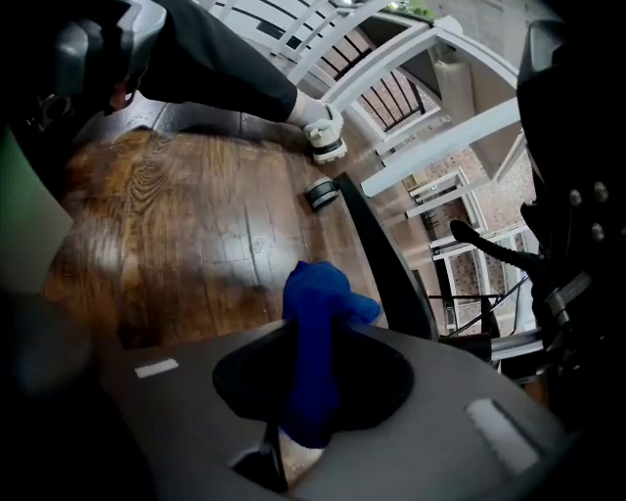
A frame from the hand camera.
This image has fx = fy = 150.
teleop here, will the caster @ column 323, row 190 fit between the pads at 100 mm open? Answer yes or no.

yes

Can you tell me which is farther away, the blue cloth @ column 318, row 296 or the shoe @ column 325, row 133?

the shoe

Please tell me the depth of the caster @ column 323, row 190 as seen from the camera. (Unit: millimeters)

about 276 mm

